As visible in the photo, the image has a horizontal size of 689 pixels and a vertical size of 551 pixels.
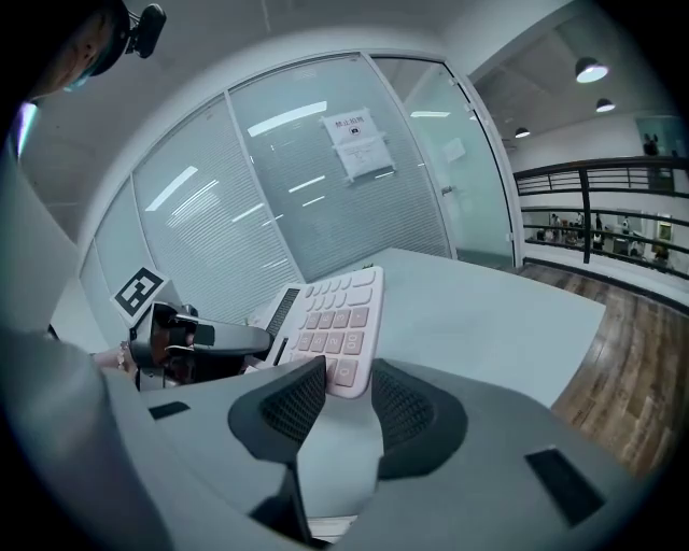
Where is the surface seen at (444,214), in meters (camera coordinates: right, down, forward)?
(0.724, -0.475, 1.067)

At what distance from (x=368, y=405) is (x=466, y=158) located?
216.2 centimetres

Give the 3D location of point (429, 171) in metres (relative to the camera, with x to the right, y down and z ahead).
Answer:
(0.590, -0.768, 0.978)

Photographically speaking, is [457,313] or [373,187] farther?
[373,187]

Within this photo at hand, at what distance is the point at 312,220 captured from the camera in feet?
3.225

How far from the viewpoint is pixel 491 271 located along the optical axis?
0.338 m

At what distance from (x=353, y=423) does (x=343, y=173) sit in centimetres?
115.3

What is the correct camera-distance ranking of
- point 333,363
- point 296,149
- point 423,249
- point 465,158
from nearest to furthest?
point 333,363, point 296,149, point 423,249, point 465,158

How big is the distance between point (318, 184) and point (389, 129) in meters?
0.661

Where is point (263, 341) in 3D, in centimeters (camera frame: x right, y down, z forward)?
(-8.3, 6.3, 14.4)

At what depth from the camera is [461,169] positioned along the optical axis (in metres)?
1.383

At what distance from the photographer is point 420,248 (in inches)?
44.09

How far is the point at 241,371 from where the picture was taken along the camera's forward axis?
14.7 centimetres

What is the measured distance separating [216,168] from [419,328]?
1.408 m

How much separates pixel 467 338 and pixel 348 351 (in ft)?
0.760

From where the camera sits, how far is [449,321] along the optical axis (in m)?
0.273

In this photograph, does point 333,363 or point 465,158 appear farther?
point 465,158

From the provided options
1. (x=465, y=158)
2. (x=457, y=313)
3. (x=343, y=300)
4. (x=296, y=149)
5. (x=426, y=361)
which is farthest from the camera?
(x=465, y=158)

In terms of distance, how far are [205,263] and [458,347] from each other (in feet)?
4.552

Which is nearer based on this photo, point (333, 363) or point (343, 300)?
point (333, 363)

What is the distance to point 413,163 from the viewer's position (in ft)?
3.184

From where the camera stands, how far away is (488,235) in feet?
4.962

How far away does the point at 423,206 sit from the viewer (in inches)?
41.46
